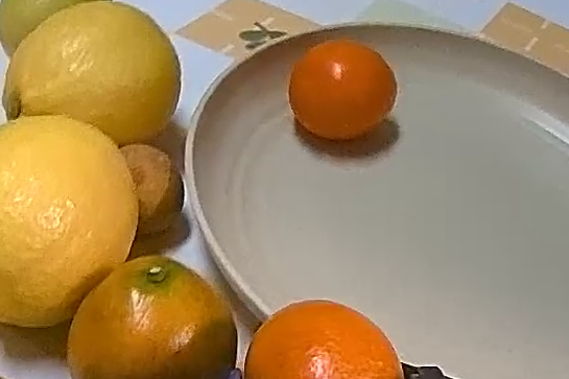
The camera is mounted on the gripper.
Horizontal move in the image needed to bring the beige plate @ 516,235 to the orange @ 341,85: left.
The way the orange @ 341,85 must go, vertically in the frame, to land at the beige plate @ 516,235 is down.
